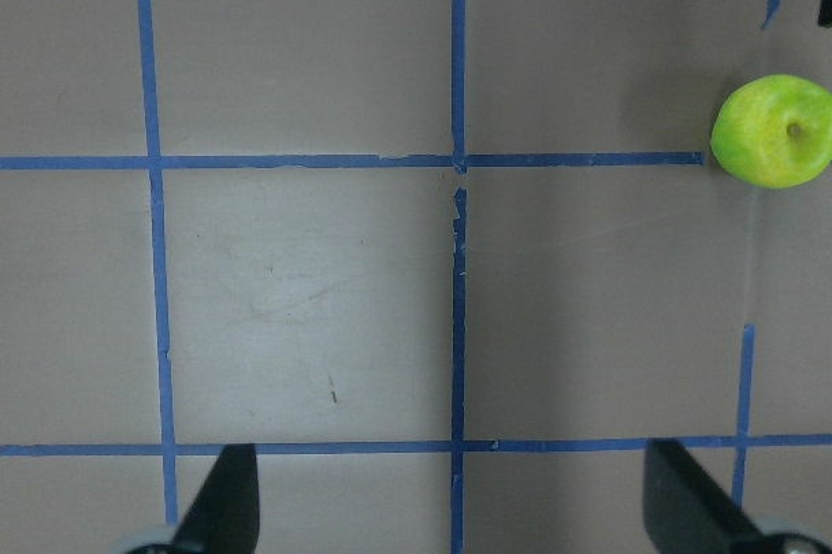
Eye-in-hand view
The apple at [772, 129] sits 39.0 centimeters from the gripper's fingertips.
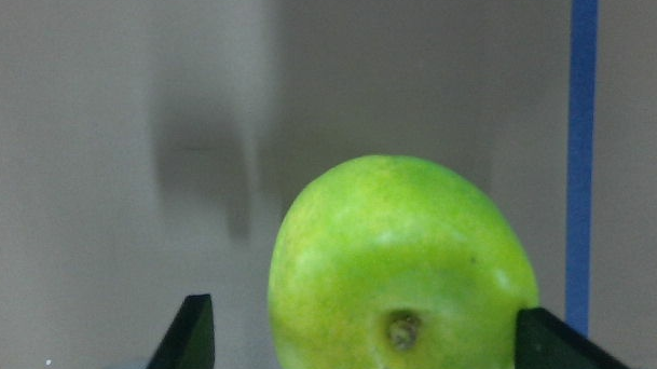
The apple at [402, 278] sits 3.8 centimeters from the gripper's fingertips.
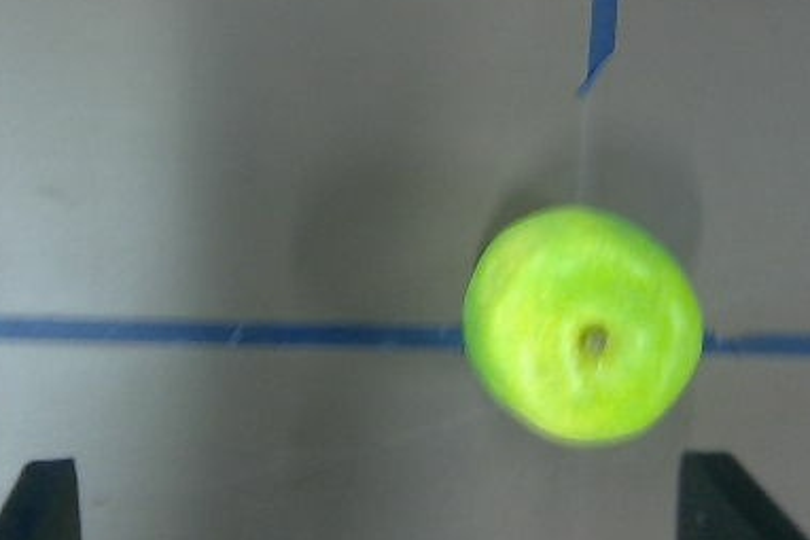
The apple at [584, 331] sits 18.4 centimeters from the gripper's fingertips.
